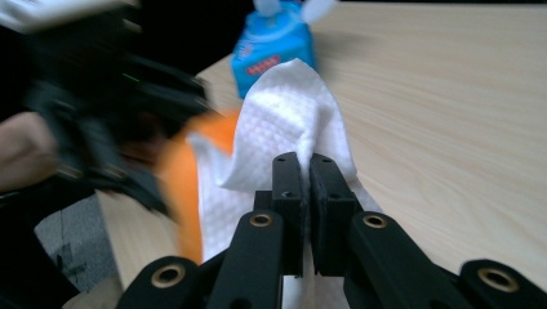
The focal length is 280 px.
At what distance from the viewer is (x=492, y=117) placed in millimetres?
263

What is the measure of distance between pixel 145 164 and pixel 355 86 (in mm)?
273

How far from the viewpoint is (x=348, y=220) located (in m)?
0.07

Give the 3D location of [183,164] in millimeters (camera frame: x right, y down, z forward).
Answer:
(-40, 4, 124)

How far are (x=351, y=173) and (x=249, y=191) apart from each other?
44mm

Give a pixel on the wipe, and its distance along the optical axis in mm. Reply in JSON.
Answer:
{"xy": [288, 110], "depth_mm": 126}

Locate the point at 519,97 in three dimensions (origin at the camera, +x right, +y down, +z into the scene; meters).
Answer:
(0.240, -0.056, 0.271)

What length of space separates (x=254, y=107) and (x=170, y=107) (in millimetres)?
84

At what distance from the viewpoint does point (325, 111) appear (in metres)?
0.14

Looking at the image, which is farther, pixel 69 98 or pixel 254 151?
pixel 69 98

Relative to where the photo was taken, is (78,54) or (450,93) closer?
(78,54)

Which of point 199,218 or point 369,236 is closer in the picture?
point 369,236

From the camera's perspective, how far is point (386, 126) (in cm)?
29.8

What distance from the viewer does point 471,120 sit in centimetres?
26.8

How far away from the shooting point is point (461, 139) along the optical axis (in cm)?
25.6

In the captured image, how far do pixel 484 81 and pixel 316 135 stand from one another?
0.28 meters

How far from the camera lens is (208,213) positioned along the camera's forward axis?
0.353 ft

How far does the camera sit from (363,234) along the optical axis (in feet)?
0.20
